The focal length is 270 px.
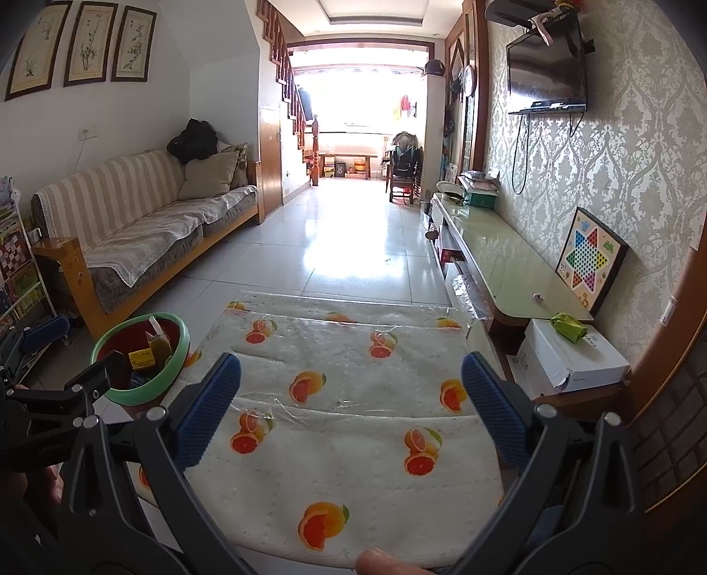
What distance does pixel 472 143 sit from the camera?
1.85 metres

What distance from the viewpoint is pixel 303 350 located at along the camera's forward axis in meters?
0.48

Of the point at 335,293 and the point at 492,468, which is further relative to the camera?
the point at 335,293

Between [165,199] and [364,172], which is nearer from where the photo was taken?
[165,199]

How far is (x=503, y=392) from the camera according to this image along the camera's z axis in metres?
0.08

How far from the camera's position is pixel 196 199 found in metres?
1.79

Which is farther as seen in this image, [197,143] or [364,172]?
[364,172]

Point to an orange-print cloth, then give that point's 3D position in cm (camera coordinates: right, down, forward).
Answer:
(336,354), at (-2.8, 14.0, 48.0)

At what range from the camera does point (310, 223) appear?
2.45m

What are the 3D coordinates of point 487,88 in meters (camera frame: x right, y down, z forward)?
(1.044, -1.454, 1.528)

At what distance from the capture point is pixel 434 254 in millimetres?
1927

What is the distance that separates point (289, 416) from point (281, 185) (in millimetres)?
2882

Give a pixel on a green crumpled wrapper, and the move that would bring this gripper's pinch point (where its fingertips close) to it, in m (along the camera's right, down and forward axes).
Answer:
(568,326), offset (0.580, 0.096, 0.420)

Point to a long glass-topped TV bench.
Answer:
(508,261)

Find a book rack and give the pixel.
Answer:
(18,274)

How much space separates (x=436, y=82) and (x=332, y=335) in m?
3.17

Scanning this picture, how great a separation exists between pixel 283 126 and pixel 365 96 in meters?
1.76

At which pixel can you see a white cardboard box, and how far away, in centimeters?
[575, 358], 47.1 centimeters

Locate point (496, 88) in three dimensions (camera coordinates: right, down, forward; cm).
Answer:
(104.1, -135.2, 139.1)

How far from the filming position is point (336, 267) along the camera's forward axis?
5.642 feet

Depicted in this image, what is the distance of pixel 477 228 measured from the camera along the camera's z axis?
4.223 feet

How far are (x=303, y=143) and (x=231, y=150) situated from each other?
167.7 cm
